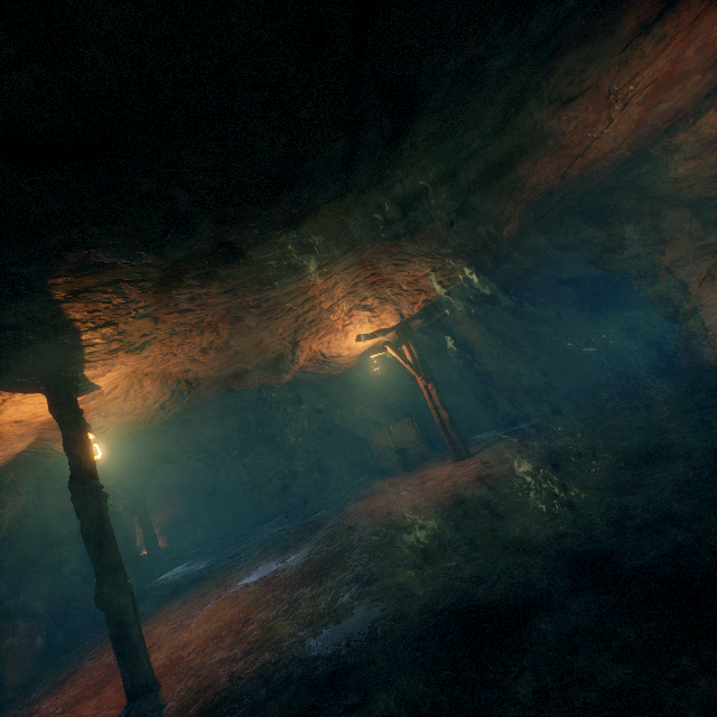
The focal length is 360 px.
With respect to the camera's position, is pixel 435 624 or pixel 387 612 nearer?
pixel 435 624

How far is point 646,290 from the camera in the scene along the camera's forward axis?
9703mm

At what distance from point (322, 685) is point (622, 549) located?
3.17m

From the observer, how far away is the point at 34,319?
14.6ft

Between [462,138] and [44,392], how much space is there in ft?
25.4

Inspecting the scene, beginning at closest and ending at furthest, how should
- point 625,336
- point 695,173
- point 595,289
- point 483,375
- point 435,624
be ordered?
point 435,624
point 695,173
point 483,375
point 595,289
point 625,336

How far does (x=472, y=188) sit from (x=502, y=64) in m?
2.18

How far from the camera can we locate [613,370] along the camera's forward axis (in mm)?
15711

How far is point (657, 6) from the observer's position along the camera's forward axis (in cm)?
382

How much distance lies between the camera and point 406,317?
1115 centimetres

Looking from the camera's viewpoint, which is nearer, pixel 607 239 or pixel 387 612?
pixel 387 612

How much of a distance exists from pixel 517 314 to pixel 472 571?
12.8 m

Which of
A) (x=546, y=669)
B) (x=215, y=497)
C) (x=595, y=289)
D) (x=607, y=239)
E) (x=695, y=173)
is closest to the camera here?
(x=546, y=669)

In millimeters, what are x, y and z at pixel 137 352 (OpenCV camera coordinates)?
(-3855, -107, 6246)

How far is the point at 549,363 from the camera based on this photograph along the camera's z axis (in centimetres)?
1504

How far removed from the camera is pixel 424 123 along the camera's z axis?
397cm

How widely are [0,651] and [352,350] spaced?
10861mm

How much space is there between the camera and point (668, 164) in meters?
7.91

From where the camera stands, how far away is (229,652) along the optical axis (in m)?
5.05

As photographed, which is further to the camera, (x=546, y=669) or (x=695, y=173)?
(x=695, y=173)

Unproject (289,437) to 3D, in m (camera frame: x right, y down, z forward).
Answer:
(-3.44, 3.94, 17.91)

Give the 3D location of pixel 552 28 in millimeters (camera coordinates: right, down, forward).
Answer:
(1965, -3336, 3625)

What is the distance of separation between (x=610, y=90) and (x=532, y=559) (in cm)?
612
